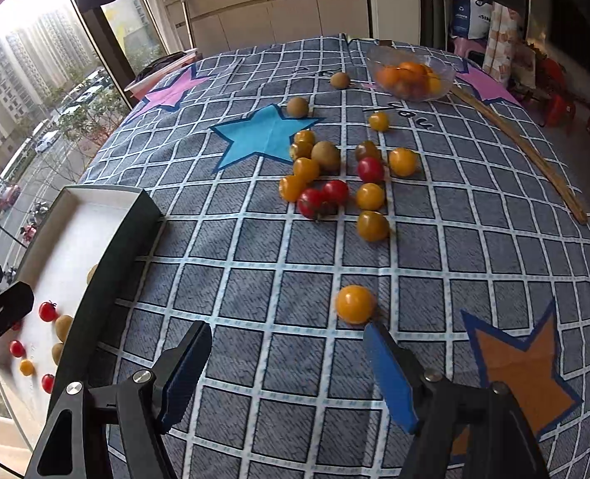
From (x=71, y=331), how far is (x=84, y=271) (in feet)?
0.30

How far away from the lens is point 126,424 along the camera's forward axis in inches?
1.72

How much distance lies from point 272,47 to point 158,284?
21.76 inches

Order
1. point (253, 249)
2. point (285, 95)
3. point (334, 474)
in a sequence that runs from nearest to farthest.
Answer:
point (334, 474) → point (253, 249) → point (285, 95)

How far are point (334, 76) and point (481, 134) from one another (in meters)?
0.20

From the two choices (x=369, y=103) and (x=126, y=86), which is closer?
(x=369, y=103)

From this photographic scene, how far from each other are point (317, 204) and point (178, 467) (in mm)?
212

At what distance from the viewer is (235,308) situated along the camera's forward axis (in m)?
0.17

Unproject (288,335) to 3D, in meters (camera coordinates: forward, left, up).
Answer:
(0.151, 0.004, -0.059)

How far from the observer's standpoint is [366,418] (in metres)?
0.12

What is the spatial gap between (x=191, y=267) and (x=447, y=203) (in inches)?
8.45

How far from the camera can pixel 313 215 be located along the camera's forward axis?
18.5cm

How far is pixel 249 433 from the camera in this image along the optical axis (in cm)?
12.0

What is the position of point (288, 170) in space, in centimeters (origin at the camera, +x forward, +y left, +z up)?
(22.8, 0.6, 6.3)

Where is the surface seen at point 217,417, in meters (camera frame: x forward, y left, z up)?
(0.127, 0.048, -0.111)

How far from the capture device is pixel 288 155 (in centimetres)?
24.0

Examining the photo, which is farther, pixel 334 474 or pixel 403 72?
pixel 403 72

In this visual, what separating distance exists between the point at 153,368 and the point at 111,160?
1.273ft

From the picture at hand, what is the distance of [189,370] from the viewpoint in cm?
8.0

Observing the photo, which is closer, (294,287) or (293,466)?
(293,466)

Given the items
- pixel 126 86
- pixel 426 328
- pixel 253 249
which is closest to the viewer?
pixel 426 328

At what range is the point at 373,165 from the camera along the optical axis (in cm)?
19.3

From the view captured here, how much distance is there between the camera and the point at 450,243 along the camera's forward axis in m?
0.17
